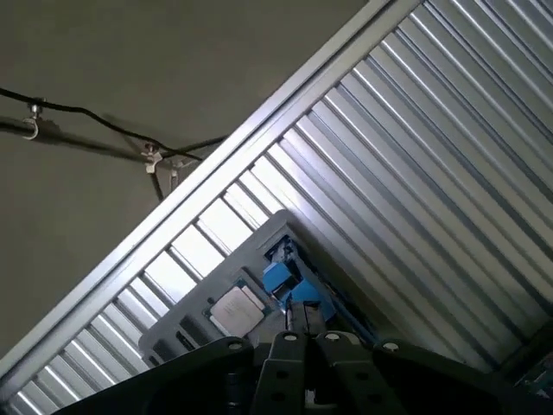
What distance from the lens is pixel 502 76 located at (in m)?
0.337

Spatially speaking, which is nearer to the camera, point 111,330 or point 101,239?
point 111,330

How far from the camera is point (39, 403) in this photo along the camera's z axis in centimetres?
35.3

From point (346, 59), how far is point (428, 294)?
0.819 feet

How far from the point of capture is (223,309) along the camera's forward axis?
0.326m

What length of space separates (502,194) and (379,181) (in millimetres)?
123

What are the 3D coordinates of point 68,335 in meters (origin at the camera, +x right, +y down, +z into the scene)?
(-0.214, 0.126, 0.349)

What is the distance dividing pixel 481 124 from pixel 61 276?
124.7 cm

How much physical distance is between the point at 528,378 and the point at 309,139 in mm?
318

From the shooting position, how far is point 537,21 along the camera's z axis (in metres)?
0.336

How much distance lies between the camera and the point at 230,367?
0.110 metres

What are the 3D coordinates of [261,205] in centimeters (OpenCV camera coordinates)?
(-1.5, -0.7, 34.5)

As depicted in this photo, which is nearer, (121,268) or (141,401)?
(141,401)

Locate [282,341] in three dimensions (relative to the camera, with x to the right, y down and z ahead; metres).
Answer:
(0.002, 0.045, 0.120)

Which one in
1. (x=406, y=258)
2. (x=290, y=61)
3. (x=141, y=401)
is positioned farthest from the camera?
(x=290, y=61)

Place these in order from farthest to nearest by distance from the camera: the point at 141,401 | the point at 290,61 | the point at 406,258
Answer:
the point at 290,61
the point at 406,258
the point at 141,401

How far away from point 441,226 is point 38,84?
1285 mm

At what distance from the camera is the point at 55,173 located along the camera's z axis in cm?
112.2

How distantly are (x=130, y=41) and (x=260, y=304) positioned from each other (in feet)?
3.579

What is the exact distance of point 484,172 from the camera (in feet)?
1.111

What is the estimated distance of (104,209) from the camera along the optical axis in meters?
1.119

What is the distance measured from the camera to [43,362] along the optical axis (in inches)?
13.82
